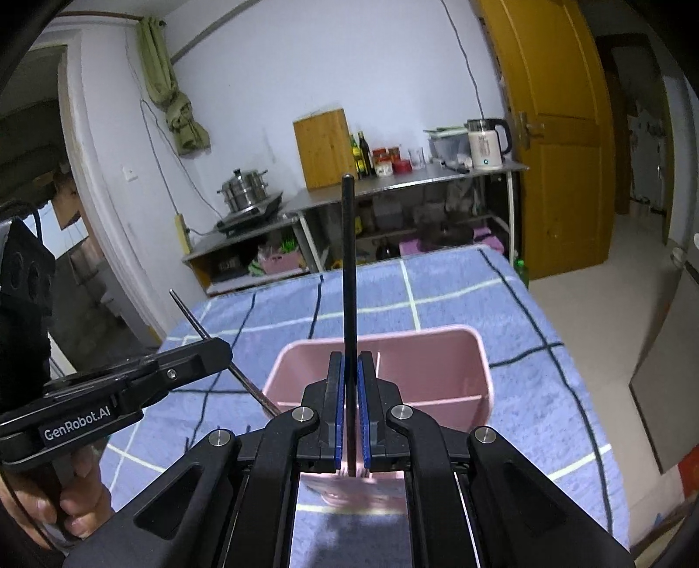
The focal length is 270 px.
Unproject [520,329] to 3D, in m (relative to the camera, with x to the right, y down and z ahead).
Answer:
(0.231, 0.047, 0.304)

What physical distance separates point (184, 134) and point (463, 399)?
186.9 centimetres

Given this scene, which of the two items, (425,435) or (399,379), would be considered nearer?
(425,435)

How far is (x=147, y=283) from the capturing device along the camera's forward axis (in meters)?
1.076

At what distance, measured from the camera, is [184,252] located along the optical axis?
1311 mm

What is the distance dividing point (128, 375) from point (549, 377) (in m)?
0.358

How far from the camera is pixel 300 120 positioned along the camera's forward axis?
129.9 cm

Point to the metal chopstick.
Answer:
[192,319]

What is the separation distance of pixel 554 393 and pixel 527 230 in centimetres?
129.5

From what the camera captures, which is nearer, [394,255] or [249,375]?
[249,375]

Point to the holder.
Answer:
(482, 363)

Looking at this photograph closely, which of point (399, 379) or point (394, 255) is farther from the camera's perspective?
point (394, 255)

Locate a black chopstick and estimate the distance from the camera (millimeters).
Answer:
(348, 262), 102 millimeters

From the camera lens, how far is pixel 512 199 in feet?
3.386

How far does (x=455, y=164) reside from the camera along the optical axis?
1137 mm

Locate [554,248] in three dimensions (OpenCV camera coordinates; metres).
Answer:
(1.213, -0.268, 1.219)

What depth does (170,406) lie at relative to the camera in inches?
14.30

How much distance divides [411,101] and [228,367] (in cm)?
159.9

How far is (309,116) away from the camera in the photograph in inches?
50.83

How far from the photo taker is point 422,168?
126.7 cm
